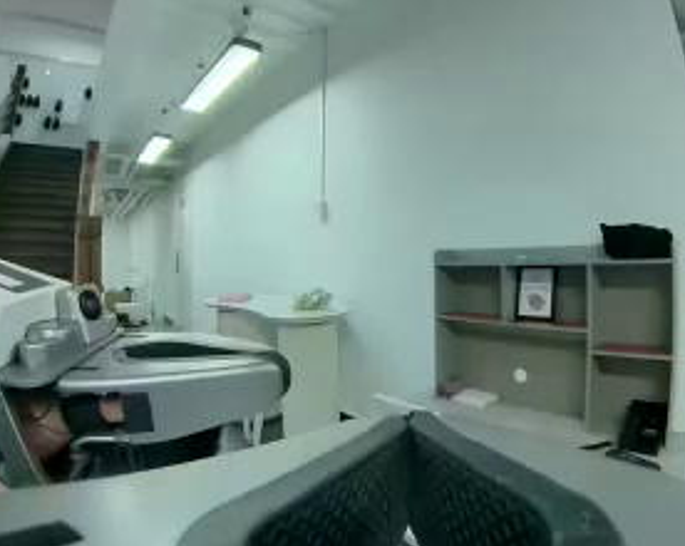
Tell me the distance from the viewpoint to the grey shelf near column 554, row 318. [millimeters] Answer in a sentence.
Measured from the camera, the grey shelf near column 554, row 318 is 1185 mm away.
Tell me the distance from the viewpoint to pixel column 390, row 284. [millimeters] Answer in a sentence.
Measured from the camera, pixel column 390, row 284 is 1834 mm away.
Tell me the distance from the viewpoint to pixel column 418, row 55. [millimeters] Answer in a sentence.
Measured from the camera, pixel column 418, row 55 is 1638 mm away.
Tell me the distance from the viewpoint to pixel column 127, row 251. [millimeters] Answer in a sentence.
Measured from the camera, pixel column 127, row 251 is 5127 mm away.
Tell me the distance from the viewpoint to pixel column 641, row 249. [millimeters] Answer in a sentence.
Measured from the camera, pixel column 641, row 249 is 880 mm away.
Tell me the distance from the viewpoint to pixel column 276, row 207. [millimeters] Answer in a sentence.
Measured from the camera, pixel column 276, row 207 is 2728 mm away.
